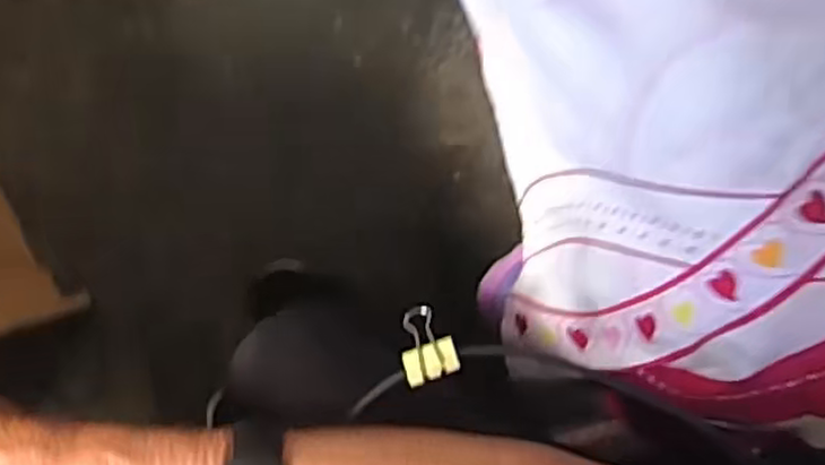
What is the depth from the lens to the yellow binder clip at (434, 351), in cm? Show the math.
Edge pixels: (422, 305), (421, 386)
Actual size across the line of sight ≈ 4.0 cm
Size in pixels = √((422 − 421)² + (386 − 305)²) = 81 px
Focal length ≈ 800 px
Depth = focal length × actual size / size in pixels = 800 × 4.0 / 81 = 39.5 cm
